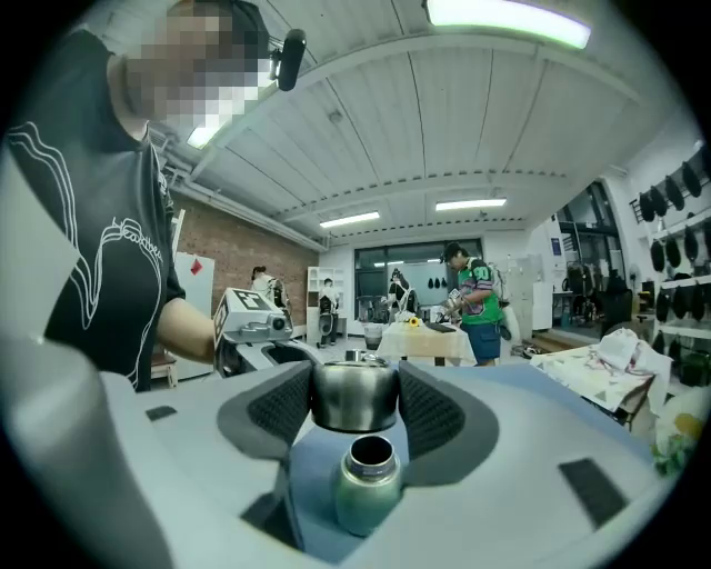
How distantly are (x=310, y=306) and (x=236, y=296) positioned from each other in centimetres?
430.4

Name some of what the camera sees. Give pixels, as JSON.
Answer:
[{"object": "lid", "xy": [353, 397]}, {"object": "bottle", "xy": [367, 485]}]

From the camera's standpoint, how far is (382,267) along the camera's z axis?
465.8 cm

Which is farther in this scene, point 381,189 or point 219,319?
point 381,189

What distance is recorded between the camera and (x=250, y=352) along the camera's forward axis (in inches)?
6.32

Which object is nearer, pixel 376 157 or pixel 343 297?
pixel 376 157

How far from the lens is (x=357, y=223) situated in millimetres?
4052

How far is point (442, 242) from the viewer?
13.603 ft

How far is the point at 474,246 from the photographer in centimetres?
379.9

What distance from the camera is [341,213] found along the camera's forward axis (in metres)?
3.551

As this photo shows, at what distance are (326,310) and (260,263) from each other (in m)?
1.725

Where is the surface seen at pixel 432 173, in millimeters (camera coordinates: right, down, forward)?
(1186, -1625, 2159)

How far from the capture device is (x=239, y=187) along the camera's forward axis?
2320 mm

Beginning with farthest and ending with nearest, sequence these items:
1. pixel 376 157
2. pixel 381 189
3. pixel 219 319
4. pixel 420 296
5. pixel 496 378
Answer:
pixel 420 296, pixel 381 189, pixel 376 157, pixel 496 378, pixel 219 319

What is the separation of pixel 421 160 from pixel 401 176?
41.3 cm

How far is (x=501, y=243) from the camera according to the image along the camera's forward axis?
3.267m

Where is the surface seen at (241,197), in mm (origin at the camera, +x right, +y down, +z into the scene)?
(-2117, -1568, 2603)

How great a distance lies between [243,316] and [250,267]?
3.365m
